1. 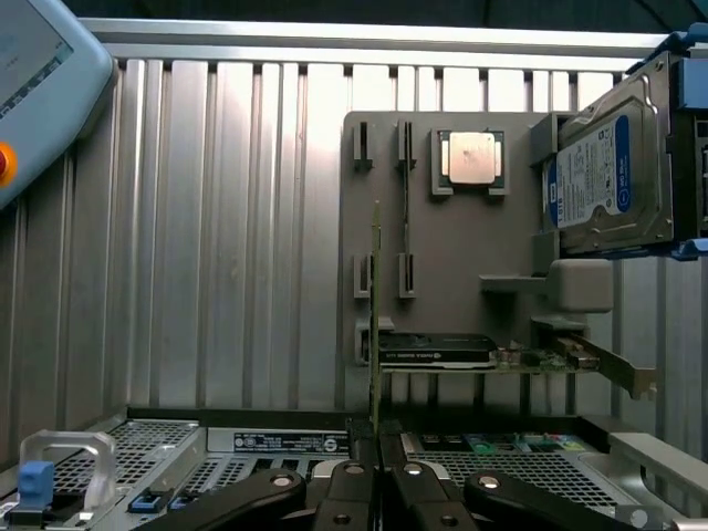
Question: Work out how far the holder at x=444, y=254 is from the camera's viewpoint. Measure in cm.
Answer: 37

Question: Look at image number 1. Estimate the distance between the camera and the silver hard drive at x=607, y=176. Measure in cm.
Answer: 27

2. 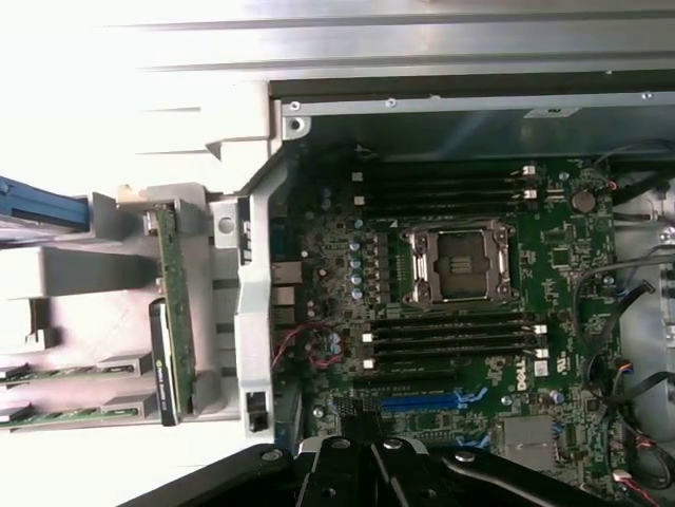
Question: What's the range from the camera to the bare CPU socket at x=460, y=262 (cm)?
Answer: 36

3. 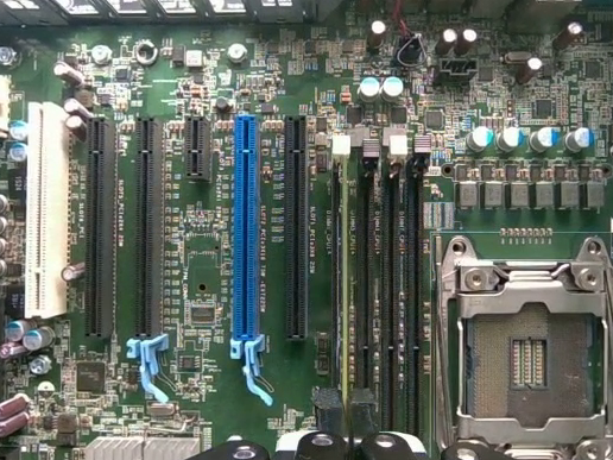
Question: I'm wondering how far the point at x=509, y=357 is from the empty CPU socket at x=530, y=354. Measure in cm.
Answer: 1

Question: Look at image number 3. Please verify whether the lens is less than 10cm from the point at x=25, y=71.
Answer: no

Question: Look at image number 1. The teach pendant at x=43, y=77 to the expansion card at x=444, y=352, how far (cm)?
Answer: 37

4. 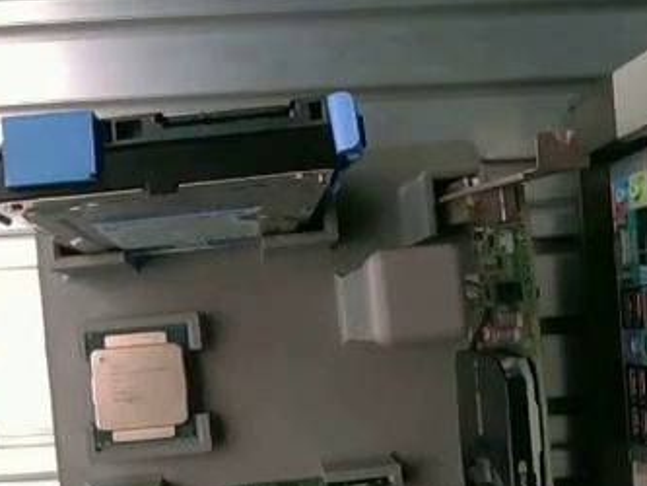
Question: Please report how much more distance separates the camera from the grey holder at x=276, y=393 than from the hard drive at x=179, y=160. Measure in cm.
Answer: 14

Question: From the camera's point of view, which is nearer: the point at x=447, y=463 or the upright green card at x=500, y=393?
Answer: upright green card at x=500, y=393

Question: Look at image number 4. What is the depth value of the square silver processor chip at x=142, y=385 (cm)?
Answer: 34

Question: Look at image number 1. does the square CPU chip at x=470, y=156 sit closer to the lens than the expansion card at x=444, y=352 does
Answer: no

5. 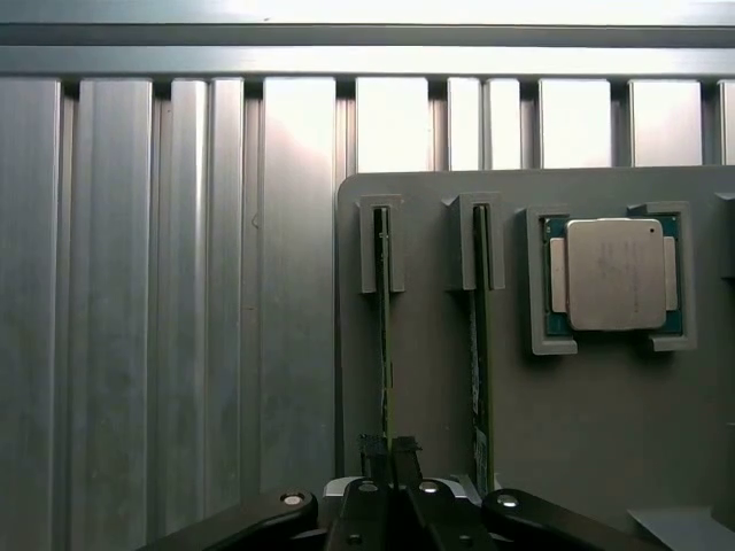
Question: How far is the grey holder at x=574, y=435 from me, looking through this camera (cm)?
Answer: 18

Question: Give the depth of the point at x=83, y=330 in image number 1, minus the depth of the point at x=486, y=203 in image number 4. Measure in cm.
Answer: 5

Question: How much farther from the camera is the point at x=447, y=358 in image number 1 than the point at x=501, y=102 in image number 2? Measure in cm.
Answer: 8

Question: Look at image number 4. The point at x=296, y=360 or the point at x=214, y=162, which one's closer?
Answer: point at x=214, y=162

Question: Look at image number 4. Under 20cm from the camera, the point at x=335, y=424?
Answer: no

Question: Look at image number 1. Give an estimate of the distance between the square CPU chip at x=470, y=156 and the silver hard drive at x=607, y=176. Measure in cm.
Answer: 11

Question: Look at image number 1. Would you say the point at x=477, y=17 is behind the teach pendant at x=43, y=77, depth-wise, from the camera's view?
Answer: yes

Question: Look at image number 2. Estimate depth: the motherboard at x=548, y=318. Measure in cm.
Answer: 36

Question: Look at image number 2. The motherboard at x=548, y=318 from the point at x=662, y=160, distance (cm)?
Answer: 18

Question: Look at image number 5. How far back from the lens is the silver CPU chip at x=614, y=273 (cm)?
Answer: 17

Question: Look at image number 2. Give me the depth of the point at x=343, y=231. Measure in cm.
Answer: 36

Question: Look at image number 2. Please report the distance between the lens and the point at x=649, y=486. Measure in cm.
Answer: 36

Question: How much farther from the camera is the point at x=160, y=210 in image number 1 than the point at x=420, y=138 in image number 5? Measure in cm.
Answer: 18

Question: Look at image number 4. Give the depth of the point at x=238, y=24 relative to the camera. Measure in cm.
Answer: 39

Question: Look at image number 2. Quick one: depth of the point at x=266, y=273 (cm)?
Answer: 22

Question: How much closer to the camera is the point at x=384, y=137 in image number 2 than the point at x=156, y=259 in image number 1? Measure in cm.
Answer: 7

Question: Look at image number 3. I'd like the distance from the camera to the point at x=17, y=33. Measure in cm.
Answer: 21

